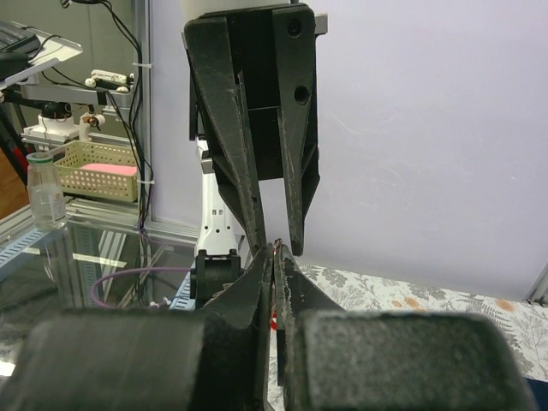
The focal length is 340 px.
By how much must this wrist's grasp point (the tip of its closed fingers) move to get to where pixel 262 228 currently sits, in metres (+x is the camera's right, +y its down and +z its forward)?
(-0.007, -0.009, 0.017)

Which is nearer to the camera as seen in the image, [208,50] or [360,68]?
[208,50]

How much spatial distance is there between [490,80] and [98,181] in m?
0.95

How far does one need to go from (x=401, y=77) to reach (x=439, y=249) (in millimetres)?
427

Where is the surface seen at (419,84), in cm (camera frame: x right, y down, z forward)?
(28.8, -25.3, 67.4)

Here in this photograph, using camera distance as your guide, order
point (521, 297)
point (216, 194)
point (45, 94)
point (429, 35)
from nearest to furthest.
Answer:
1. point (216, 194)
2. point (429, 35)
3. point (45, 94)
4. point (521, 297)

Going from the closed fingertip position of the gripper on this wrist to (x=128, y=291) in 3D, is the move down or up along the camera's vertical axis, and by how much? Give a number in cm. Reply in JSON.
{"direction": "down", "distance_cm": 13.8}

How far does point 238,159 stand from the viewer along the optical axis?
0.17 meters

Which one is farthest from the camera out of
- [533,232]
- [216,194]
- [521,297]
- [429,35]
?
[521,297]

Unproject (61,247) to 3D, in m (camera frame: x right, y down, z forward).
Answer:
(-0.469, 0.082, 0.722)

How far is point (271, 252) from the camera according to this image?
0.13 metres

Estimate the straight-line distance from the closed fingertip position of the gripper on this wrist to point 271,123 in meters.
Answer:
0.09

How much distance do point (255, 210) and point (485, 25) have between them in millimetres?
695

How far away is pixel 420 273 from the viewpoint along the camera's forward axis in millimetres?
862

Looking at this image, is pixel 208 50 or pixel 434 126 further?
pixel 434 126

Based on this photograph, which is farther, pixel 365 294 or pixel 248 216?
pixel 365 294

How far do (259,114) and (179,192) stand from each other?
26.27 inches

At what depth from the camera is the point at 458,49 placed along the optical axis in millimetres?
639

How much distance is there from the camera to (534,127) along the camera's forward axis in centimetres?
68.6

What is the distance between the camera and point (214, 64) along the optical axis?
16.6 cm

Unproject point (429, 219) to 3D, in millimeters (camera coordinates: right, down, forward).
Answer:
(364, 24, 797)

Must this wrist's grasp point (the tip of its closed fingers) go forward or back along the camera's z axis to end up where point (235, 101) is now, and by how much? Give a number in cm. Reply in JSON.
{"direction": "forward", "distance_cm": 2.1}

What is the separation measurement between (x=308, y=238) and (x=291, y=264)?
29.07 inches

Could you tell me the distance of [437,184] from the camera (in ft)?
2.49

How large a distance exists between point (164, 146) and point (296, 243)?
68.6 centimetres

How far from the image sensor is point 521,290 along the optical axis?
2.814 feet

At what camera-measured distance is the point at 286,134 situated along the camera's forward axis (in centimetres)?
17.0
